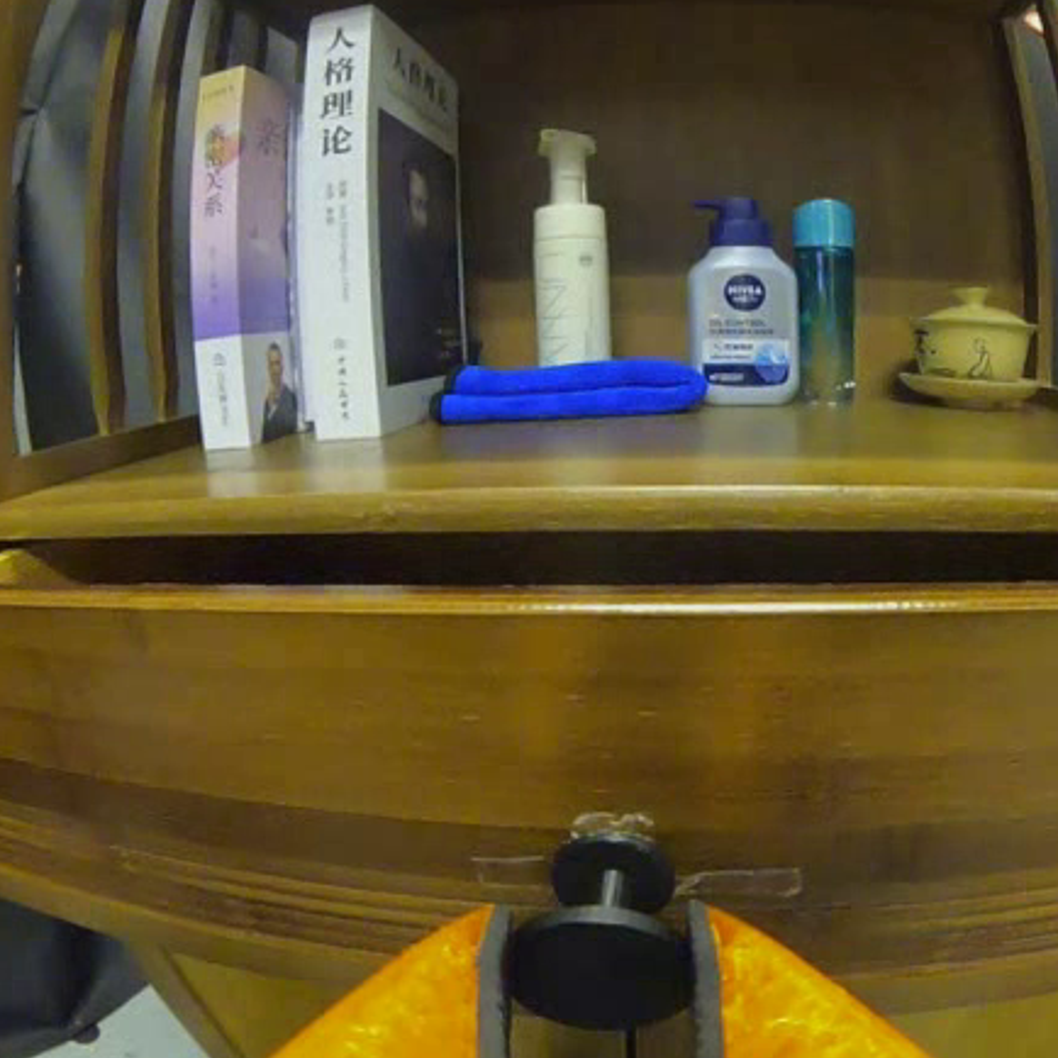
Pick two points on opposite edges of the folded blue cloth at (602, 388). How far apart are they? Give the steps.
Real size ≈ 13.5 cm
Edges: (441, 397), (709, 383)
Size in the image = √((709 - 441)² + (397 - 383)²) = 268 px
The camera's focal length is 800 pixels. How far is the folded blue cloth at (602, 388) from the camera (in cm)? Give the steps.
Distance = focal length · real size / size in the image = 800 · 13.5 / 268 = 40.3 cm
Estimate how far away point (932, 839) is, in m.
0.163
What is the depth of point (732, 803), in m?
0.163
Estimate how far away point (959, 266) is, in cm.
48.9
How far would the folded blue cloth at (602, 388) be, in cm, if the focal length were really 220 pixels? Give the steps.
Distance = focal length · real size / size in the image = 220 · 13.5 / 268 = 11.1 cm
